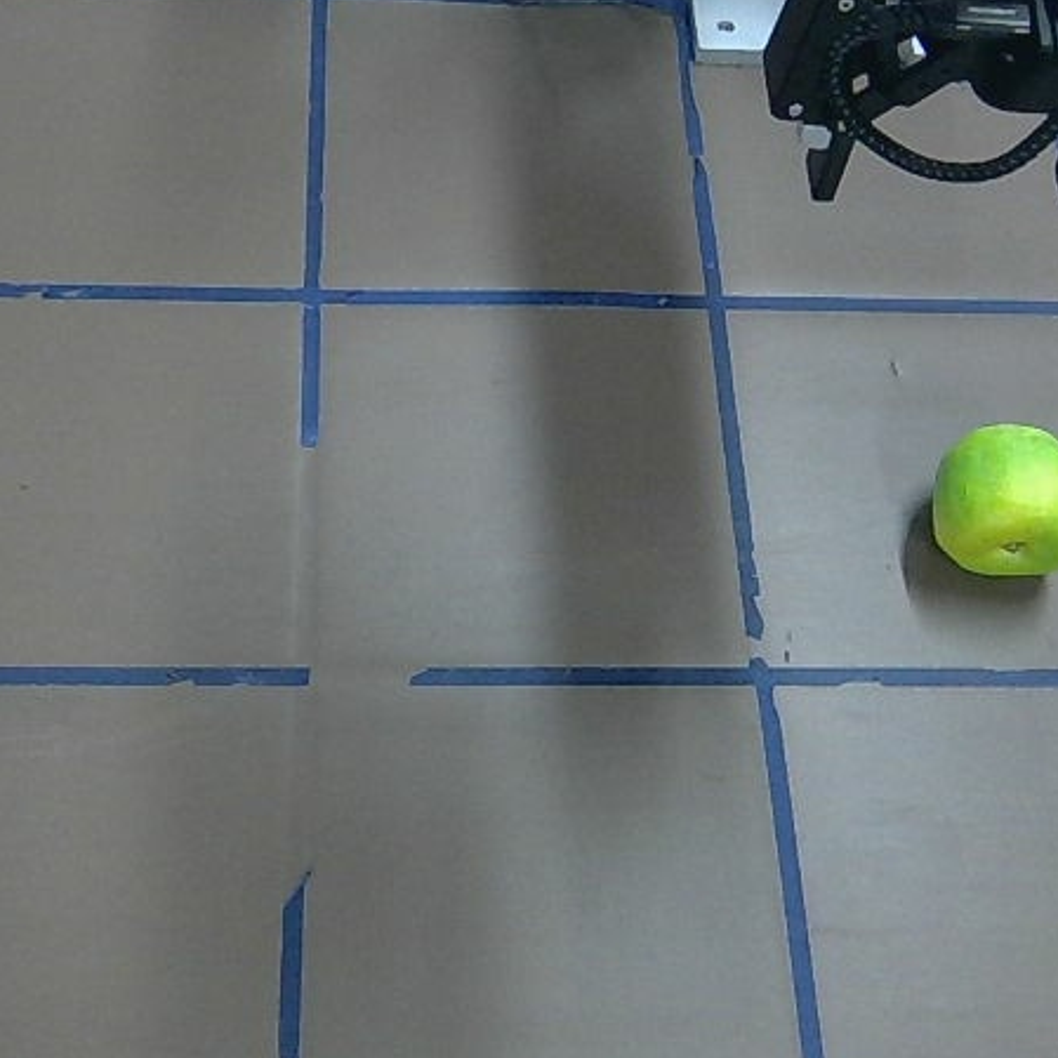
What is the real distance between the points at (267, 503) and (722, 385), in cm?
27.2
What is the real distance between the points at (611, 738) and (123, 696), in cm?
25.0
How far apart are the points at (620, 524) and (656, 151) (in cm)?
26.7
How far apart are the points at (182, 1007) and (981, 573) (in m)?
0.477
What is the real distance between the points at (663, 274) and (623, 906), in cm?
38.0
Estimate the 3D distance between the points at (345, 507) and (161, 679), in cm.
13.8
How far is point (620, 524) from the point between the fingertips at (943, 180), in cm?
34.6
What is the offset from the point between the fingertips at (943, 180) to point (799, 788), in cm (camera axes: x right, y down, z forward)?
-0.2, 27.2, 23.0
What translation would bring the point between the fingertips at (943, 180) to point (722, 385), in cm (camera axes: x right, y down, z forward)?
-2.0, 6.5, 35.1
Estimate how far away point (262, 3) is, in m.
1.083
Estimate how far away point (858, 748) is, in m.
0.845
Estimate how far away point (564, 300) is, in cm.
98.1
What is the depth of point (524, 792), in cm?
82.5
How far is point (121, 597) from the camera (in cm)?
86.9
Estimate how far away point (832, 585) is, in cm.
89.1
